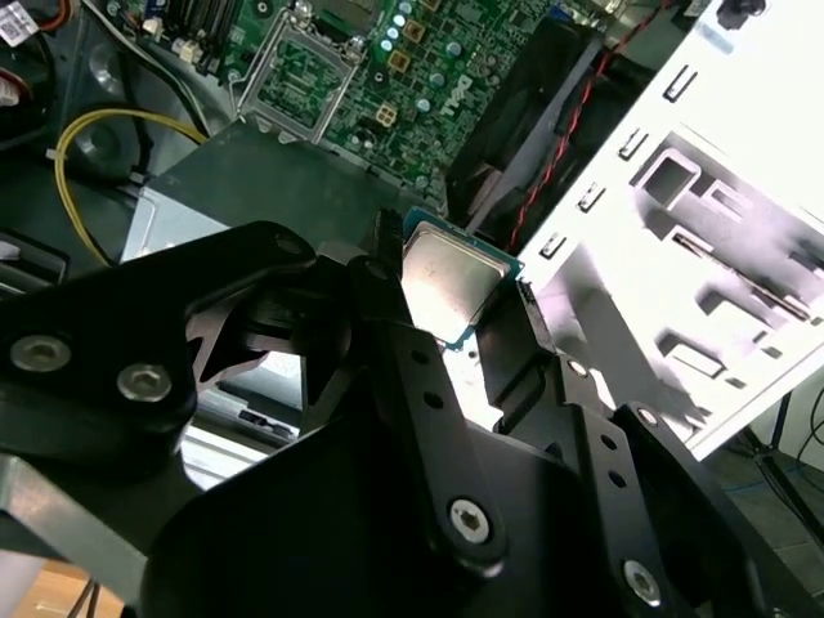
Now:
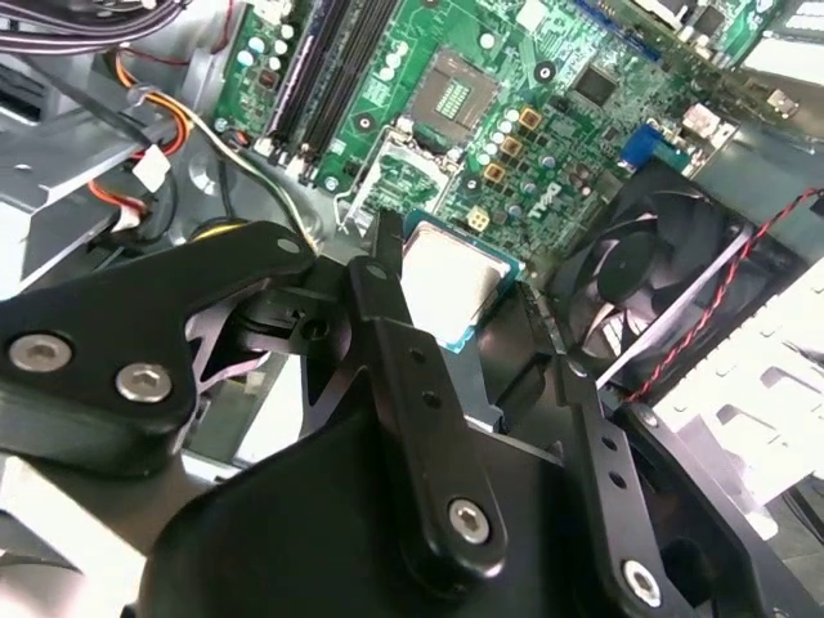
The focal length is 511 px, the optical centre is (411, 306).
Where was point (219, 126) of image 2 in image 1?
[111, 10]
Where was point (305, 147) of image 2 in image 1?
[202, 33]
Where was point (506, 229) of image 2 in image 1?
[419, 129]
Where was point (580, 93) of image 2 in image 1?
out of view
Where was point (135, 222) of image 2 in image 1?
[14, 99]
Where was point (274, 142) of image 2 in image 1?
[165, 23]
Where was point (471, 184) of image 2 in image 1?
[379, 77]
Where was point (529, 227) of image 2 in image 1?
[443, 126]
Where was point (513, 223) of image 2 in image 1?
[425, 121]
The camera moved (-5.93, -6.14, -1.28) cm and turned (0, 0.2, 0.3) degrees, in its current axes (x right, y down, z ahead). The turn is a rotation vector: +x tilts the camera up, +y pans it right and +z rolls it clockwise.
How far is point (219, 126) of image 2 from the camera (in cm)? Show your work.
Match in image 1: (111, 10)
Lens distortion: small
With the camera's turn undone = (111, 10) rotated by (0, -0.2, -0.3) degrees = (107, 11)
Disparity in y = 11 - 126 = -115 px
Pixels from centre = 11 - 306 = -295 px
Depth = (focal length * move down - pixels from centre * move ahead) / disparity = (511 * (-6.14) - (-295) * (-1.28)) / (-115) = (-3137.54 - 377.6) / (-115) = -3515.14 / (-115) = 30.6 cm
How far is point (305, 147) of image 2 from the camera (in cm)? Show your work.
Match in image 1: (202, 33)
Lens distortion: small
With the camera's turn undone = (202, 33) rotated by (0, -0.2, -0.3) degrees = (198, 34)
Disparity in y = 34 - 147 = -113 px
Pixels from centre = 34 - 306 = -272 px
Depth = (focal length * move down - pixels from centre * move ahead) / disparity = (511 * (-6.14) - (-272) * (-1.28)) / (-113) = (-3137.54 - 348.16) / (-113) = -3485.7 / (-113) = 30.8 cm
